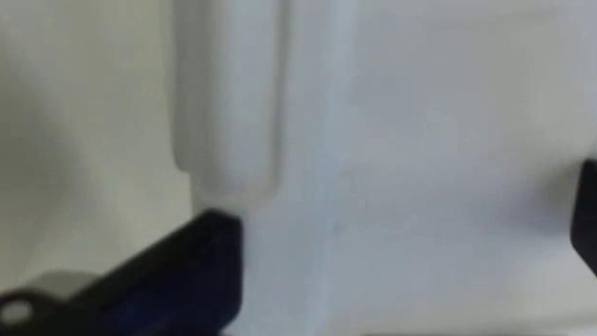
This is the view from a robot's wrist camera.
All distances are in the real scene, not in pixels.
distance from the spot at pixel column 49, row 129 to the spot at pixel column 62, row 186 is roughly 2.5cm
Taking depth into account, the spot at pixel column 171, row 178 and the spot at pixel column 179, row 252 are 1.7cm apart.
Measured from the camera, the spot at pixel column 118, row 44 is 23.4cm away.
